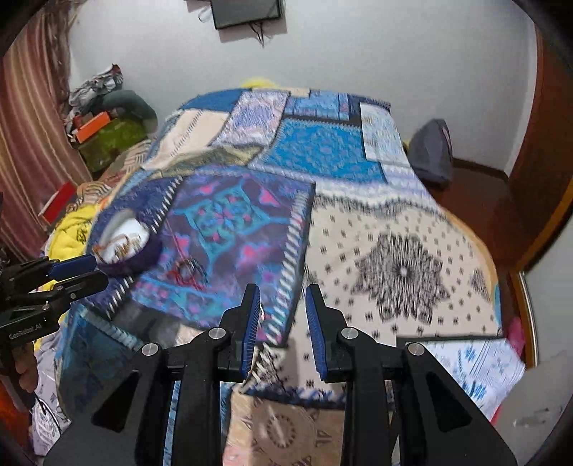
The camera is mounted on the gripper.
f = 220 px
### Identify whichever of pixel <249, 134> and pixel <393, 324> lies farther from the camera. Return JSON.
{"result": "pixel <249, 134>"}

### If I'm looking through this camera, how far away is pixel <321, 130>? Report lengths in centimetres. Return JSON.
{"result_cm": 53.7}

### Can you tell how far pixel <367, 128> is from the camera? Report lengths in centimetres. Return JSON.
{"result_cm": 53.3}

